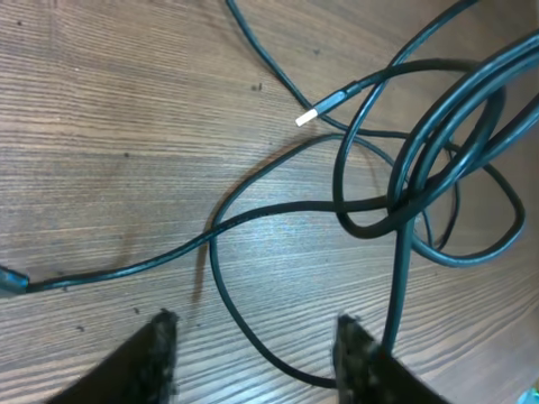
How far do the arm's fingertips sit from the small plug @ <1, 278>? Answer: It measures 168 millimetres.
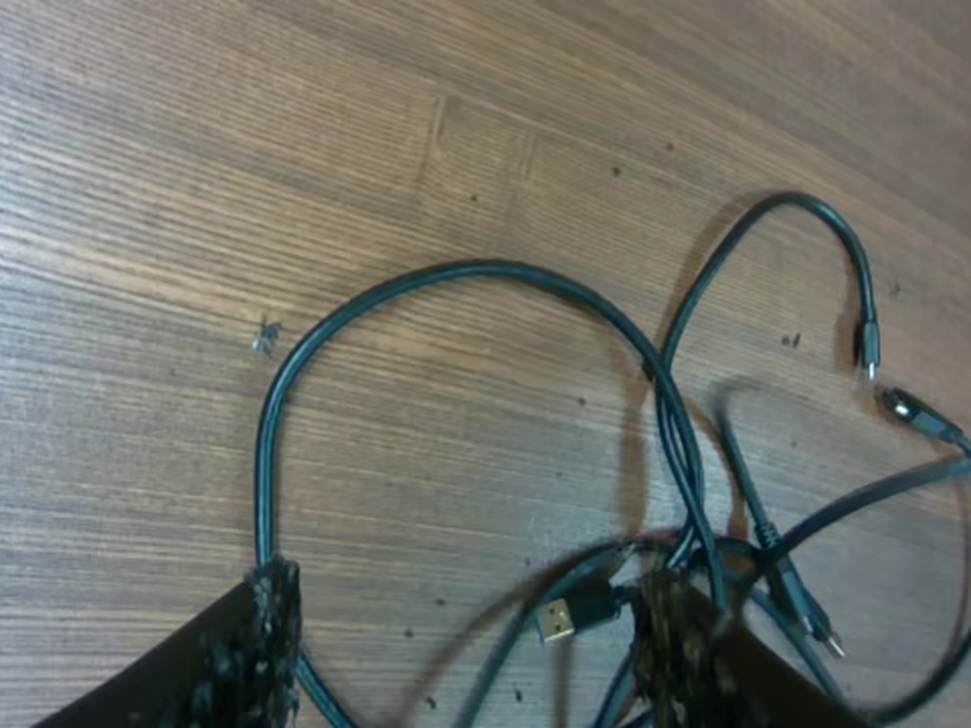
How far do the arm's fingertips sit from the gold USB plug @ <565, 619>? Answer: It measures 162 millimetres.
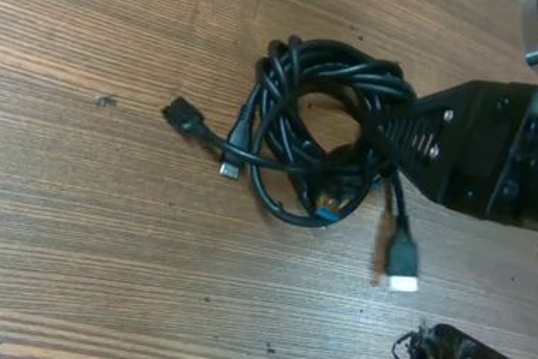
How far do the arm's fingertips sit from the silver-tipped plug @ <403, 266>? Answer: It measures 264 millimetres.
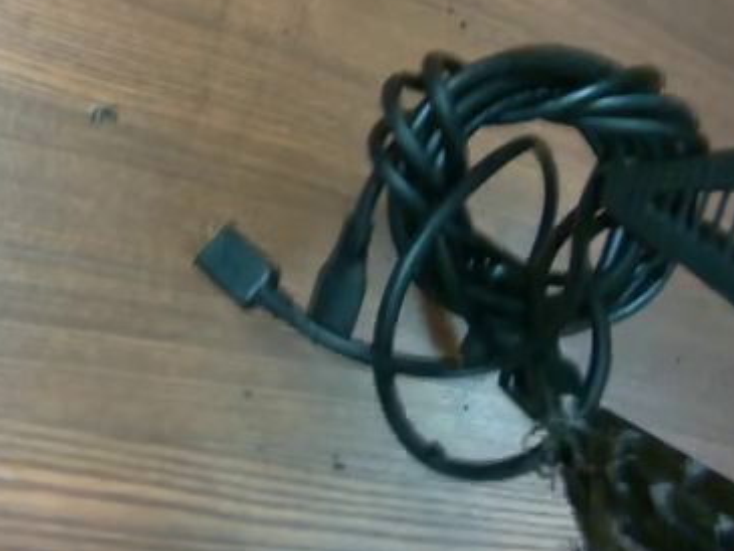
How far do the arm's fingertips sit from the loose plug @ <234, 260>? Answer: It measures 175 millimetres.
